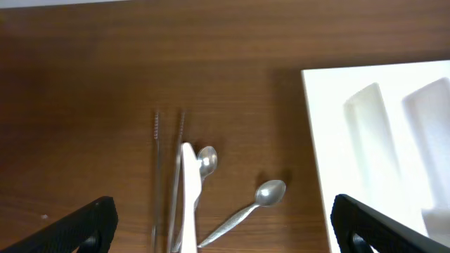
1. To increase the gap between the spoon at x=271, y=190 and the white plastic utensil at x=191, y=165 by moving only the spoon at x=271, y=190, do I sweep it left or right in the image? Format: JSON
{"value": "right"}
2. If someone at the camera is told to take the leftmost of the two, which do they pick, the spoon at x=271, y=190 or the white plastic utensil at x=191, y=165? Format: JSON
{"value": "the white plastic utensil"}
